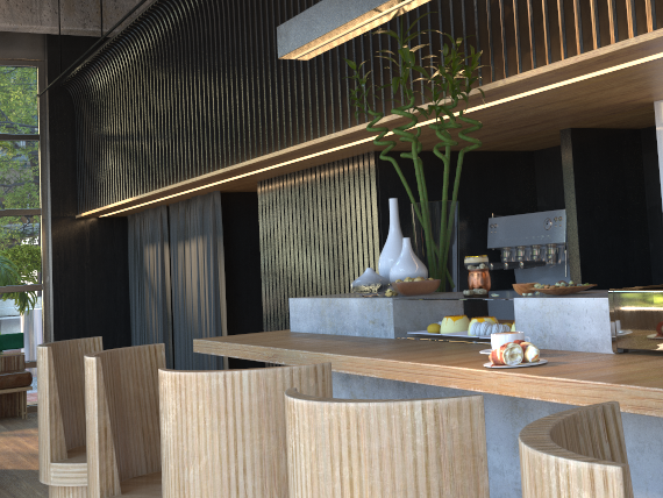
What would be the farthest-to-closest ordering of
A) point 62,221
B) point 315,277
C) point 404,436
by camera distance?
1. point 62,221
2. point 315,277
3. point 404,436

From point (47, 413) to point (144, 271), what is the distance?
732 cm

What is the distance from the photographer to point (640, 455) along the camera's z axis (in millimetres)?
2677

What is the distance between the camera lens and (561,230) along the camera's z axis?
5879 millimetres

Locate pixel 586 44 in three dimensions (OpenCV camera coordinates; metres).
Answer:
(0.94, -0.76, 3.72)

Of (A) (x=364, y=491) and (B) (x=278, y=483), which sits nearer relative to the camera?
(A) (x=364, y=491)

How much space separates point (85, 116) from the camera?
11435mm

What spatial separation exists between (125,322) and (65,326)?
615mm

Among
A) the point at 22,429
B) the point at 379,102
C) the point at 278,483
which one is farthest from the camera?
the point at 22,429

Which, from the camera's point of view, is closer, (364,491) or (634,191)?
(364,491)

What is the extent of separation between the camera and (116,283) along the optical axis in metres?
11.9

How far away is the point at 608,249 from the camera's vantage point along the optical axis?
580 cm

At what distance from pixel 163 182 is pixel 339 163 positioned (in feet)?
7.87

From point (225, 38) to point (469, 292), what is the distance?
4229mm

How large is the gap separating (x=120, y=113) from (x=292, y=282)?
3274 millimetres

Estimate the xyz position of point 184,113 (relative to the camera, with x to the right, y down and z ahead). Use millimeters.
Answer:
(-1133, -1059, 8214)

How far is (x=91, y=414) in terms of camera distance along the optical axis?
3202 millimetres

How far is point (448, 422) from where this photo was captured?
165 centimetres

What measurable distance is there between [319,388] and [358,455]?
73 centimetres

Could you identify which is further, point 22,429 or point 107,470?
point 22,429

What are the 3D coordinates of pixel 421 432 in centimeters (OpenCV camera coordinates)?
(14, 29, 166)

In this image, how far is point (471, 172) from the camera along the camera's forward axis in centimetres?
672

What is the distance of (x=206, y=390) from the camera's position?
2434mm
